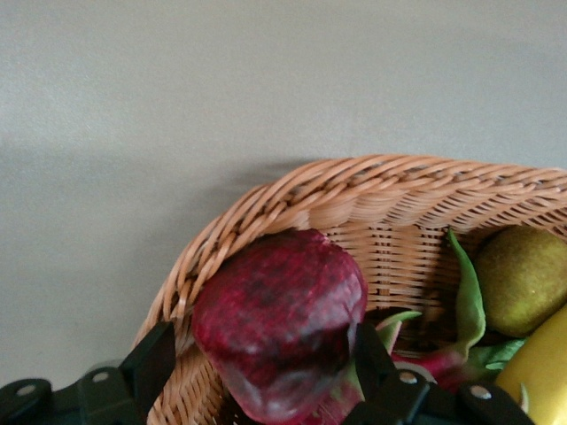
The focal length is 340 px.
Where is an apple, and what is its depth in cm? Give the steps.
Location: (279, 320)
Opposite edges: (191, 327), (356, 327)
Apparent size = 356 - 191 = 165 px
Physical size ≈ 6.7 cm
Distance = focal length × physical size / apparent size = 340 × 6.7 / 165 = 13.8 cm
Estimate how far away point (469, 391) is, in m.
0.099
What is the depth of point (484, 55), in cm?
22.3
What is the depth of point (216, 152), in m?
0.206
